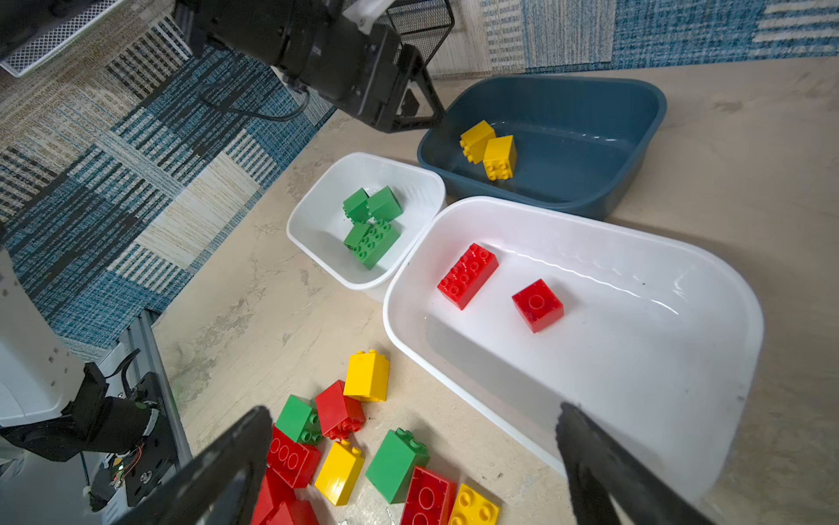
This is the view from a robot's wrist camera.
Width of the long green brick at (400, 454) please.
1.4 inches.
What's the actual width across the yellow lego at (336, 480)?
1.4 inches.
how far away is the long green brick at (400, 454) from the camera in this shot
9.7 inches.
